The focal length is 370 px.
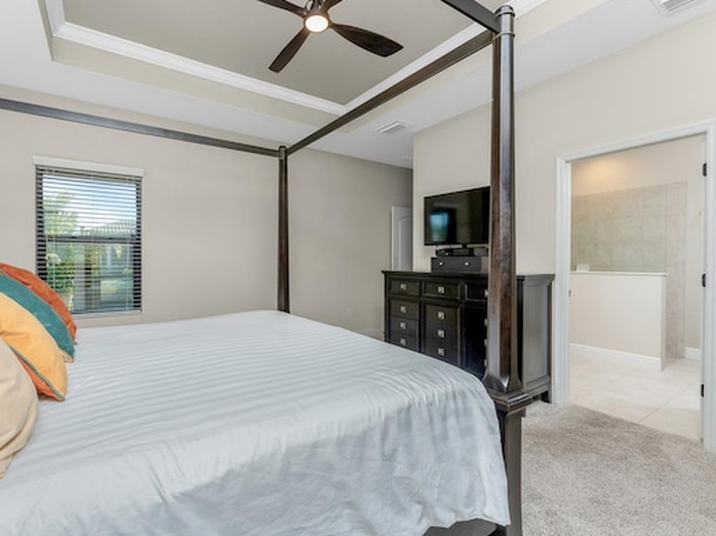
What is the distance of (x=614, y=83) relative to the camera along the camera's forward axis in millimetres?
2846

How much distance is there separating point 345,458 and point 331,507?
13 centimetres

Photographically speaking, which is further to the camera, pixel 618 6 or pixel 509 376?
pixel 618 6

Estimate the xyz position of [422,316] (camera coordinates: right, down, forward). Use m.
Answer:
(0.60, 0.46, 3.61)

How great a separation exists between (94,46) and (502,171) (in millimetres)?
3178

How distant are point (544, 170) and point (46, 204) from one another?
4.38 metres

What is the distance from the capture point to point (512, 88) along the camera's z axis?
140cm

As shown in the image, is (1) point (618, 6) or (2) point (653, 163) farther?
(2) point (653, 163)

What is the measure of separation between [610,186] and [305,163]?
3964 mm

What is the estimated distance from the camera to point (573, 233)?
213 inches

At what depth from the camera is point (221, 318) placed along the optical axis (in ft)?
8.04

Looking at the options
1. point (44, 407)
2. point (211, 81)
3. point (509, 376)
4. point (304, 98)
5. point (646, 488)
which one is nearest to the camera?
point (44, 407)

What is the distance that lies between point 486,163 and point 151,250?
135 inches

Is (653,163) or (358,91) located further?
(653,163)

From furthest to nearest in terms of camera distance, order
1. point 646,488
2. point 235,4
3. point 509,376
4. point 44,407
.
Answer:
point 235,4
point 646,488
point 509,376
point 44,407

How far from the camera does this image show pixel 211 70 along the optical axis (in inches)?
126

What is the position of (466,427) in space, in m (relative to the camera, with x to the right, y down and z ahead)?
(0.36, 0.54, 1.29)

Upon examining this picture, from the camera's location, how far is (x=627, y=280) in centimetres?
439

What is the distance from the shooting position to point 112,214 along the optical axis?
3367 mm

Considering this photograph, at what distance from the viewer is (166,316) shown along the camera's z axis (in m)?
3.64

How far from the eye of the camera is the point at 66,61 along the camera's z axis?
255cm

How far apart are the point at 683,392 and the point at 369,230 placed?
3.72 meters

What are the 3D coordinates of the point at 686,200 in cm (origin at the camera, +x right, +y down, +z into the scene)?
(367, -77, 450)
